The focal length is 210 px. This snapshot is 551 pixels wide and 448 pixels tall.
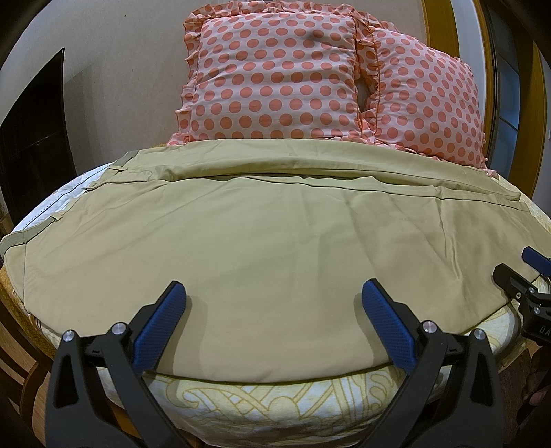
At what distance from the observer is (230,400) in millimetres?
64

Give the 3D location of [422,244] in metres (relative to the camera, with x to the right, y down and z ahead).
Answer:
(0.118, 0.015, 0.139)

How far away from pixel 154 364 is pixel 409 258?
165 mm

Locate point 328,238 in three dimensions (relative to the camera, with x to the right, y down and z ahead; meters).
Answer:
(0.040, 0.010, 0.154)

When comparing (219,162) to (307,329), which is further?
(219,162)

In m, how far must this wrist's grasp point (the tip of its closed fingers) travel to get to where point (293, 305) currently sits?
0.027

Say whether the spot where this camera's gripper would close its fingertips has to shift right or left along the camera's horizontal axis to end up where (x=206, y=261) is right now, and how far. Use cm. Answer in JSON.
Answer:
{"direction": "left", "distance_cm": 4.5}

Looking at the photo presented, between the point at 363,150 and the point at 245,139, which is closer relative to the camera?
the point at 363,150

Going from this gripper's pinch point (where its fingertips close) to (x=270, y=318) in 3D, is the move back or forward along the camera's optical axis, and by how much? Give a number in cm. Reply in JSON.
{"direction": "back", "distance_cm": 3.0}

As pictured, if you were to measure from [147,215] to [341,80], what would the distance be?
481mm

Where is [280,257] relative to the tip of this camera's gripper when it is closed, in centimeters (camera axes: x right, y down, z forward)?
(0.4, -1.4, 0.8)

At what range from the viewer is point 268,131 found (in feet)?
1.400

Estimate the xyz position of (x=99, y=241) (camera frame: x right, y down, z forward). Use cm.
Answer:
(-16.0, 1.5, 14.4)

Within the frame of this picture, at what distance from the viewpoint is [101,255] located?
130 mm

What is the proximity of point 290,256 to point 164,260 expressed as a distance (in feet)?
0.288

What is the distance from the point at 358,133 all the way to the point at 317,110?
4.28 inches

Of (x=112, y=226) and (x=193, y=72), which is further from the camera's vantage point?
(x=193, y=72)

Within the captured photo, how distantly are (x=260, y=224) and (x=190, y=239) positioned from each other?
0.188 feet

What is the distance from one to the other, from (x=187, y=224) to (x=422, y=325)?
0.174 m

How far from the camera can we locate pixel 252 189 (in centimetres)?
22.1

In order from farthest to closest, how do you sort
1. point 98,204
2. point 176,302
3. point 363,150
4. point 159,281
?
point 363,150 > point 98,204 > point 159,281 > point 176,302

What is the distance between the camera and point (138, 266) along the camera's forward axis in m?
0.125

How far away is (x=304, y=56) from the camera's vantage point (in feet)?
1.215

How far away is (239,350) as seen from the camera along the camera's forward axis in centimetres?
8.5

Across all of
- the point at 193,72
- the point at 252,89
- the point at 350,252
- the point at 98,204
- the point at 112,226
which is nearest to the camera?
the point at 350,252

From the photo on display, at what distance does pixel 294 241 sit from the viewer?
0.499 ft

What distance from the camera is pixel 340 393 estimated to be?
66 mm
